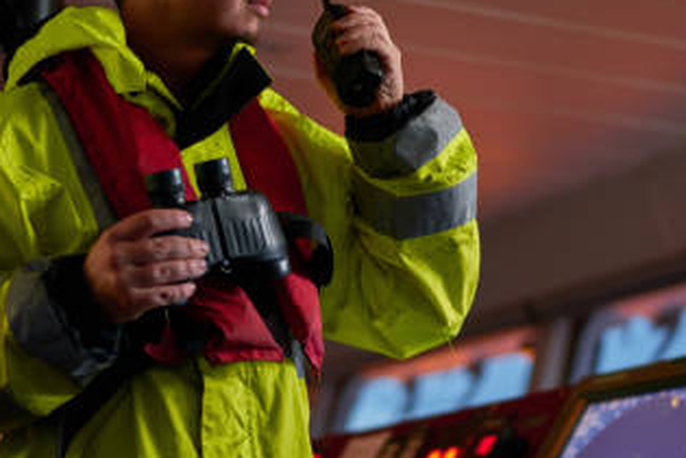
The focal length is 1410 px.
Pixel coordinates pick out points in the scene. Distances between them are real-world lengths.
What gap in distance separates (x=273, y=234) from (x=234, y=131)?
0.81ft

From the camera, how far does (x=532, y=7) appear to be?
443 centimetres

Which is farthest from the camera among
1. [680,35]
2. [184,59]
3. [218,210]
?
[680,35]

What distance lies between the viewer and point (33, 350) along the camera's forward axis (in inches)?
48.1

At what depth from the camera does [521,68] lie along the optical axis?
4954mm

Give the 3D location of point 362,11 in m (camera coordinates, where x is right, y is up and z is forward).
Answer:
(0.02, 0.23, 1.52)

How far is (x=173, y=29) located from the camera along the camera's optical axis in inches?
63.6

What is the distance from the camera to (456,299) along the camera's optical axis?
1.60 meters

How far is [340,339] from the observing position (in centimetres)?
173

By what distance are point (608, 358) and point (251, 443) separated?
5.46 meters

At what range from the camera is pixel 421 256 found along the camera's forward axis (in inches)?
61.5

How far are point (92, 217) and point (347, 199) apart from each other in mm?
341

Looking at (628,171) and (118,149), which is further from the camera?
(628,171)

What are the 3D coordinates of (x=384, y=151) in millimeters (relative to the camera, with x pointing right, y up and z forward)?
(44, 82, 1502)

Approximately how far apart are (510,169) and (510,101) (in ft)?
2.80

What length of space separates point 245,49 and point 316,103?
3810mm

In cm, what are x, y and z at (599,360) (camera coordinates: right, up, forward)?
(123, -63, 665)

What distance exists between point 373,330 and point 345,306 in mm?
44

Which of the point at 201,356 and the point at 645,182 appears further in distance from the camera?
the point at 645,182

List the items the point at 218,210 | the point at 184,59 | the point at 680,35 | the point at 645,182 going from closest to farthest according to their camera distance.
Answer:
the point at 218,210 < the point at 184,59 < the point at 680,35 < the point at 645,182

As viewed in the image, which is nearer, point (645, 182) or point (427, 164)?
point (427, 164)

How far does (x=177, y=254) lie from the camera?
4.03 feet

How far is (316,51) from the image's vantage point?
155 cm
